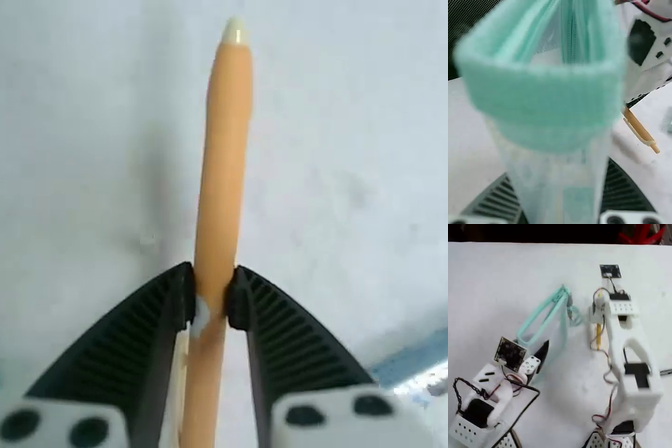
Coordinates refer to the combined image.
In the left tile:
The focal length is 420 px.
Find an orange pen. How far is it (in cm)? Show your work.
Location: (222, 159)
Opposite edges: (196, 231), (238, 235)
Size in the image = sqrt((238 - 196)**2 + (235 - 231)**2) = 42 px
Physical size ~ 1.3 cm
Distance = focal length * physical size / size in the image = 420 * 1.3 / 42 = 13.0 cm
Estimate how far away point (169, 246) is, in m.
0.153
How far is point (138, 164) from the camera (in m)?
0.147
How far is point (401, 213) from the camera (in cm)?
14.7
